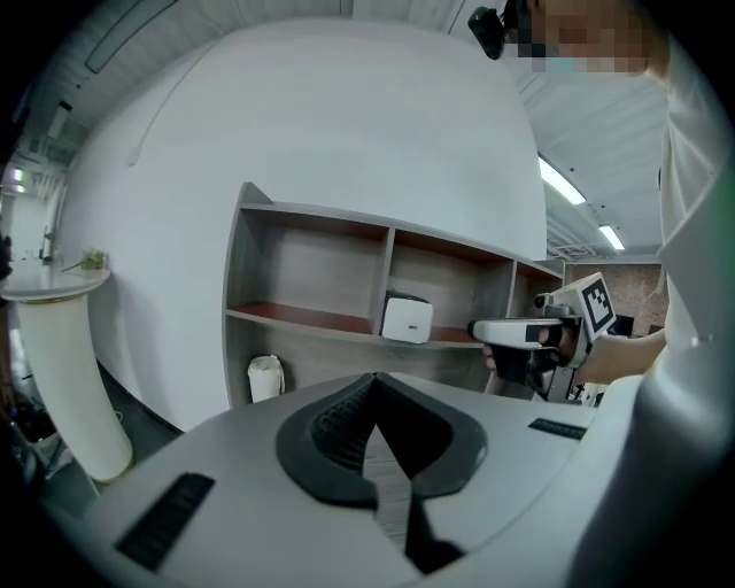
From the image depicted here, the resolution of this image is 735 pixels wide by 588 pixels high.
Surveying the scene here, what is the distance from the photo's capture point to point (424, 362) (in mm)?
480

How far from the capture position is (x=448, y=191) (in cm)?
44.6

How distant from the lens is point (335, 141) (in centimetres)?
41.3

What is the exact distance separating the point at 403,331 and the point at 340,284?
22.3 cm

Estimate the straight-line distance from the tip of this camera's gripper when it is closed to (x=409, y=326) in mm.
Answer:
198

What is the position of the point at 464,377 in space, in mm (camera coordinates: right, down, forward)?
(312, 281, 492)

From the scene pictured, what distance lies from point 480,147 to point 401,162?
33.5cm

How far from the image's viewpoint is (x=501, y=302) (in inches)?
14.63

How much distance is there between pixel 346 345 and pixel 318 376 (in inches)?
4.88

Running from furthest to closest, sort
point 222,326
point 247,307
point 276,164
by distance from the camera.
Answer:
point 276,164 > point 247,307 > point 222,326

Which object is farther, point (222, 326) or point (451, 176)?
point (451, 176)

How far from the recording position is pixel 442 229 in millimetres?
449

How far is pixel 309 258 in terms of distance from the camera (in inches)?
17.05

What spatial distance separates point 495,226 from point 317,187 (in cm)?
54.9

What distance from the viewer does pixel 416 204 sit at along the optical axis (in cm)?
44.2

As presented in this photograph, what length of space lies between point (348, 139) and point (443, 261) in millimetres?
459

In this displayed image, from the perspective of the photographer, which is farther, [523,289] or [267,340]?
[523,289]

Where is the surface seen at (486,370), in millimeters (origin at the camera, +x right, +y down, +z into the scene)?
(328, 221, 407)

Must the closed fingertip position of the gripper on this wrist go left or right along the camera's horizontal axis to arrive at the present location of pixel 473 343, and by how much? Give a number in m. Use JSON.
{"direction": "right", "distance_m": 0.222}

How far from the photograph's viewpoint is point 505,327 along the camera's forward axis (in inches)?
5.98

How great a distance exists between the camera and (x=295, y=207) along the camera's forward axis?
0.293 m

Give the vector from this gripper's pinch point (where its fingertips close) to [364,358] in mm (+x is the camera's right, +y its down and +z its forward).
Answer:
(-21, 135, 356)

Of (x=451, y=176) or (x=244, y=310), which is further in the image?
(x=451, y=176)

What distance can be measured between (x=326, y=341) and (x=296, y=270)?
20.6 centimetres

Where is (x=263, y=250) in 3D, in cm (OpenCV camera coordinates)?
(-27.7, -10.7, 40.8)

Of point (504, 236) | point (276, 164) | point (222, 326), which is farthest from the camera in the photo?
point (504, 236)

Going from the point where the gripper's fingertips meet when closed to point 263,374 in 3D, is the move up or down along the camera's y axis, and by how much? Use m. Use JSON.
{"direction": "down", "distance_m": 0.149}
